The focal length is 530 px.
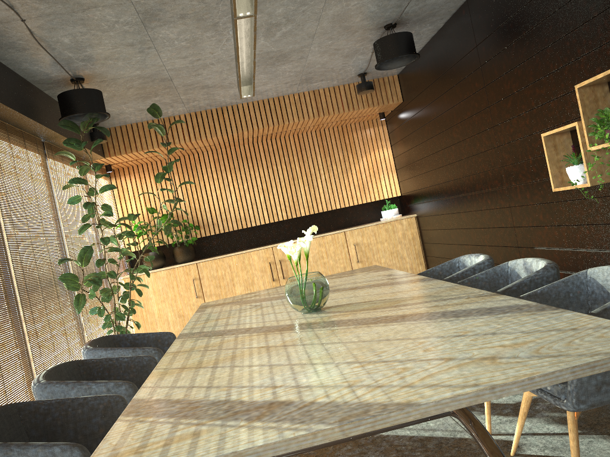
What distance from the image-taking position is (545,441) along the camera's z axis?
3.01 meters

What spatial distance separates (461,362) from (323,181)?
7648 millimetres

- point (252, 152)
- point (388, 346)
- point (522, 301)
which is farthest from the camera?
point (252, 152)

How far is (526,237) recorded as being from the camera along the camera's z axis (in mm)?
5461

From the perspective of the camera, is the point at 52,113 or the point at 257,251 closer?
the point at 52,113

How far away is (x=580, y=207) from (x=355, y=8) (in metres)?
2.83

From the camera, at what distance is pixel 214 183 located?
30.5ft

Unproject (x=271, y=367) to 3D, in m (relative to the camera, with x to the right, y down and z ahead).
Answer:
(-0.14, 0.59, 2.23)

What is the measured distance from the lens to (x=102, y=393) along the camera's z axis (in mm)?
2963

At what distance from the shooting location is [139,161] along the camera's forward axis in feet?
28.5

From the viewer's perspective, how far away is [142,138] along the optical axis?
25.9ft

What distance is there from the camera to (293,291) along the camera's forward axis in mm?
3318

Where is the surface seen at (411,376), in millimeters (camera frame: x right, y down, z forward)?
(352, 487, 1739)

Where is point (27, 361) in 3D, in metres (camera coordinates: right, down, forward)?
(-2.42, 1.16, 4.59)

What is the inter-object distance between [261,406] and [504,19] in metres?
4.64

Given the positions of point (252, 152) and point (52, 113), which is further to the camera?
point (252, 152)

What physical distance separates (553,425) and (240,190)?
6781 millimetres

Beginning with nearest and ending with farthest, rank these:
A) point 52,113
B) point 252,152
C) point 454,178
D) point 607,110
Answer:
point 607,110, point 52,113, point 454,178, point 252,152

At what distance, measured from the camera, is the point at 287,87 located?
25.3 ft

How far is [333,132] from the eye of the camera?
934 cm

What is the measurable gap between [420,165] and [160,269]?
4397 millimetres

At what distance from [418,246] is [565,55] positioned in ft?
16.0
